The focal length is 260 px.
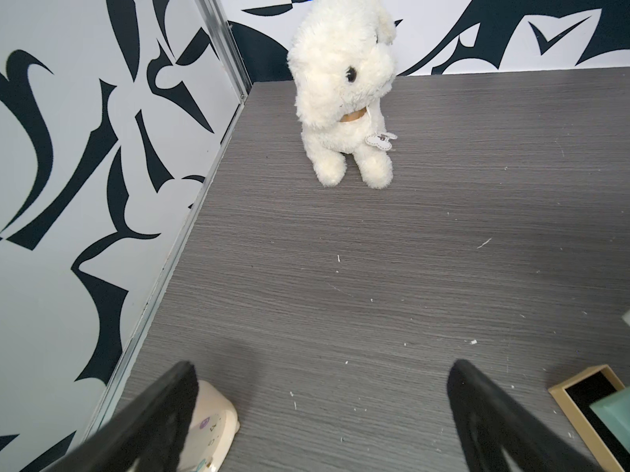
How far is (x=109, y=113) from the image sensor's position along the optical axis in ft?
1.175

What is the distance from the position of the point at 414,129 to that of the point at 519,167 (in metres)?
0.163

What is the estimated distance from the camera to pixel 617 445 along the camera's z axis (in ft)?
0.710

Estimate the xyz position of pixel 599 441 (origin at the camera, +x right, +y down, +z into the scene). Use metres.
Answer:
(0.239, 0.162, 0.224)

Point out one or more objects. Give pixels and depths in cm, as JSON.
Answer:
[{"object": "small cream gadget", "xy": [214, 425], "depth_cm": 25.4}]

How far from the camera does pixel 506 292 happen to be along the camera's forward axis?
0.305m

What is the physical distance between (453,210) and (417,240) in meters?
0.068

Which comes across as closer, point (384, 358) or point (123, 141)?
point (384, 358)

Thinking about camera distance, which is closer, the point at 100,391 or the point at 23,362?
the point at 23,362

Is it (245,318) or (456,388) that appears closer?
(456,388)

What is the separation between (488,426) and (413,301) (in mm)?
253

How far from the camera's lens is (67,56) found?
0.306 m

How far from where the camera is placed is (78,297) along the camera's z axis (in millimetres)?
348

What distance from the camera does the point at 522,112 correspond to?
0.428 metres

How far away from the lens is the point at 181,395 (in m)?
0.090

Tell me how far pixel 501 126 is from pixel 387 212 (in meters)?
0.244

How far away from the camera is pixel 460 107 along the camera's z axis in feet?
1.499

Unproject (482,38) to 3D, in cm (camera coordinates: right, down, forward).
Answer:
(30.4, -33.6, 46.5)
